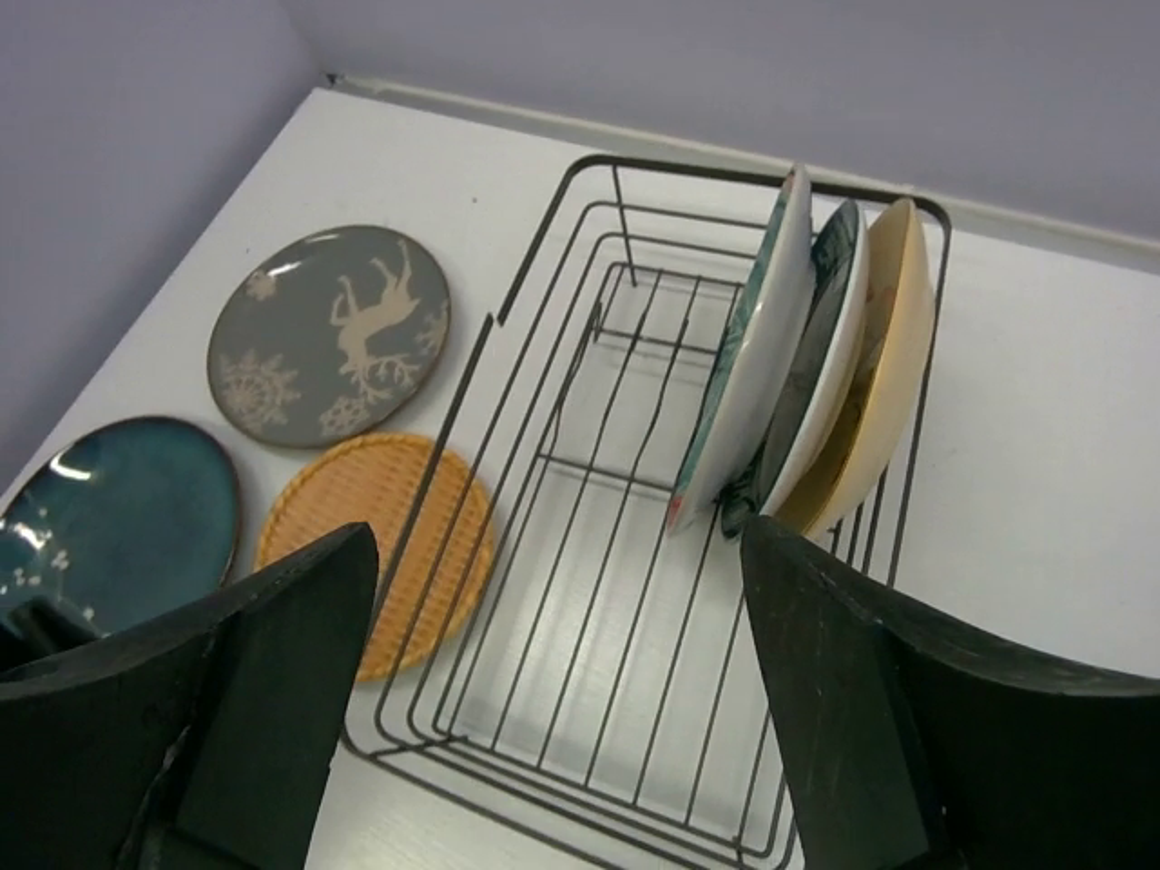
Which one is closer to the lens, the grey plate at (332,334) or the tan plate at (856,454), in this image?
The tan plate.

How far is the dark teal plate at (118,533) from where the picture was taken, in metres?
~0.545 m.

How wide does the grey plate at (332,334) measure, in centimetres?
~20.8 cm.

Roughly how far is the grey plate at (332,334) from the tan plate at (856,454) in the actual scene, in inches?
~17.7 in.

